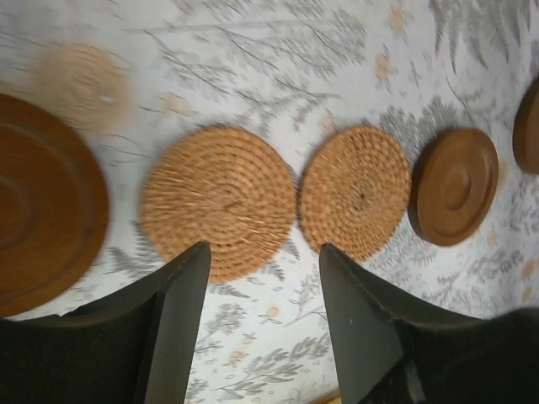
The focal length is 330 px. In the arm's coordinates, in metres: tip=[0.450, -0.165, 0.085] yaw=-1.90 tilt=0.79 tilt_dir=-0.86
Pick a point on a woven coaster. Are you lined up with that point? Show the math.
Woven coaster: at (220, 188)
Spot straight below the gripper: (219, 216)
Error right in the image ≈ 0.001 m
Error up in the image ≈ 0.017 m
Image right, in the arm's axes = (cos(yaw), sin(yaw)) = (cos(-1.90), sin(-1.90)) = (-0.323, -0.946)
Image up, in the arm's axes = (-sin(yaw), cos(yaw)) = (0.946, -0.323)
Move = error right × image right + error up × image up = 0.001 × (-0.323, -0.946) + 0.017 × (0.946, -0.323) = (0.016, -0.006) m
Target = tip + move = (0.450, -0.165) + (0.016, -0.006) = (0.466, -0.171) m
Length of the move = √(0.016² + (-0.006)²) = 0.017 m
Lined up (within 0.02 m)? 0.017 < 0.02, so yes
